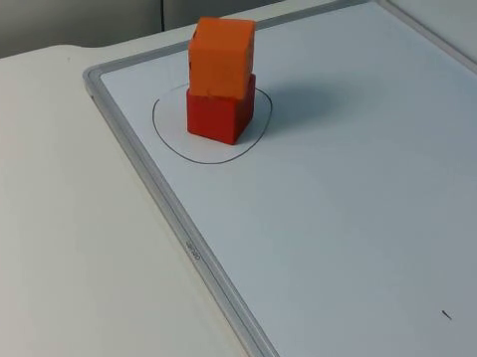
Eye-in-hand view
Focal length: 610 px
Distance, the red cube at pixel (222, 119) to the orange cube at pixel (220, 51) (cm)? Approximately 7.0 cm
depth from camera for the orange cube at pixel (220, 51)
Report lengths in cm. Approximately 52.2 cm
